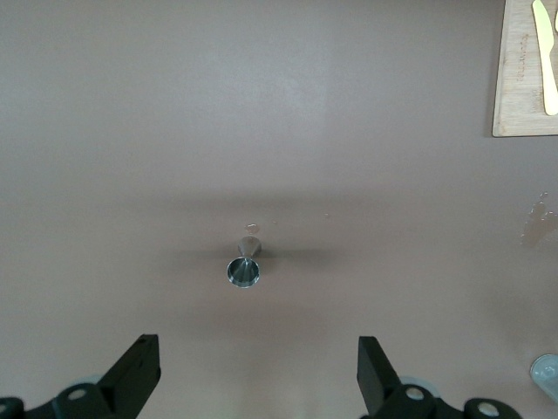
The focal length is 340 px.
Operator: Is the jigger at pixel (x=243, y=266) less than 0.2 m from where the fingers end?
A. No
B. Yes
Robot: A. No
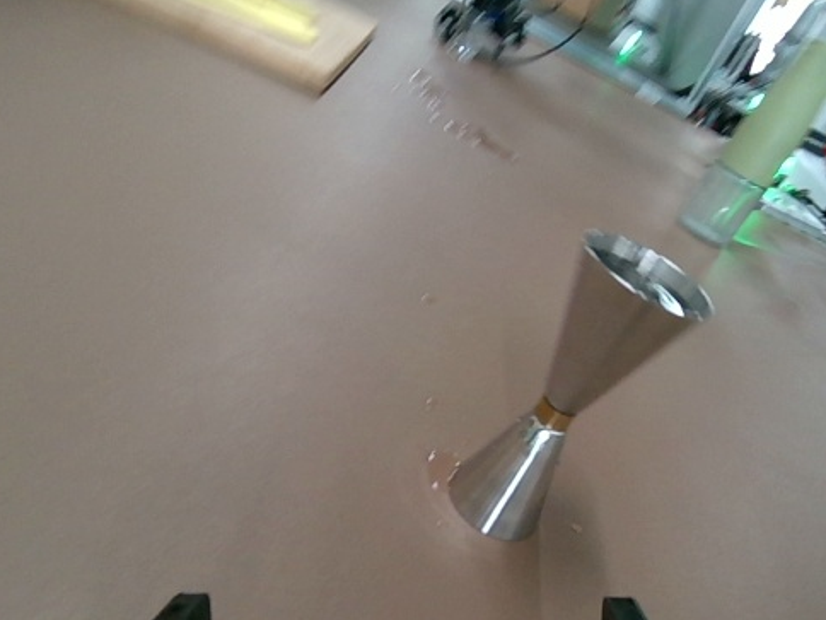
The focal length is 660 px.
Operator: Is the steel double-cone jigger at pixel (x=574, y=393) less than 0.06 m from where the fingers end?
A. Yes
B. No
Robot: B. No
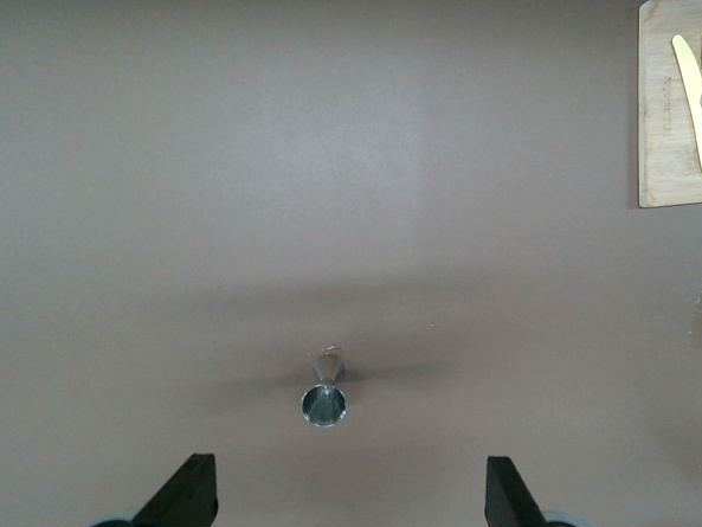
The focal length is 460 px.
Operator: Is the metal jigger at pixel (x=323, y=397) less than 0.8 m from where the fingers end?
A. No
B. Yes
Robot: B. Yes
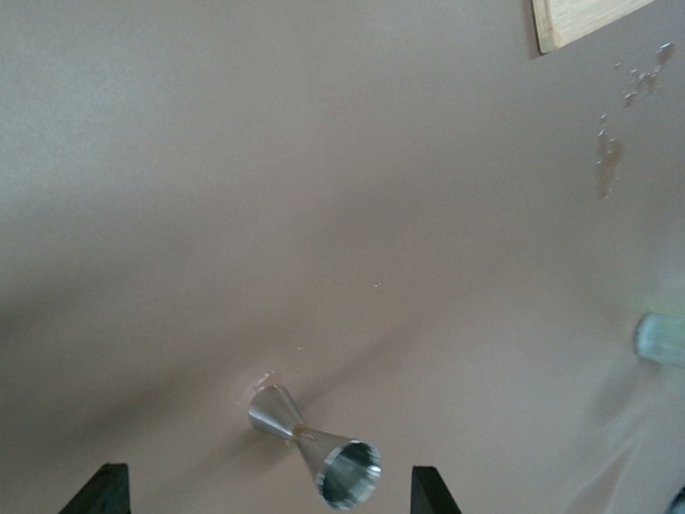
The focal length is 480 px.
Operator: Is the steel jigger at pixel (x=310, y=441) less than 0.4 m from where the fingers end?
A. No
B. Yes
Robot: B. Yes
